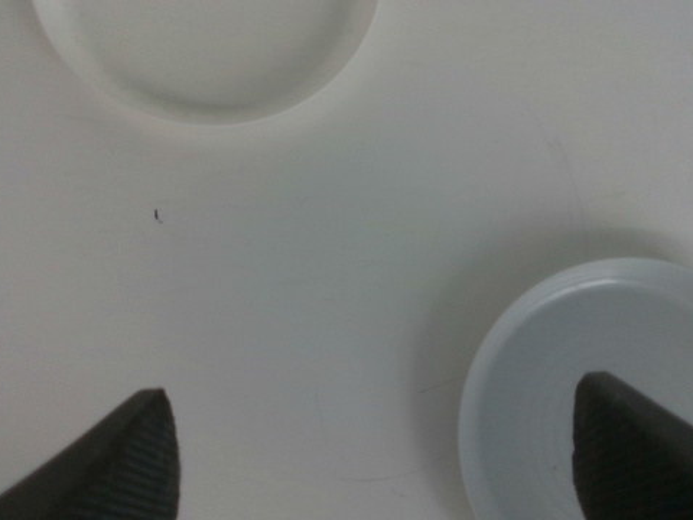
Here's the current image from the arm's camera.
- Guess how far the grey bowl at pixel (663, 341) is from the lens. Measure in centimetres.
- about 34.4 cm
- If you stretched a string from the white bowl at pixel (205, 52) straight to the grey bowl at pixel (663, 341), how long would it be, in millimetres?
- about 292 mm
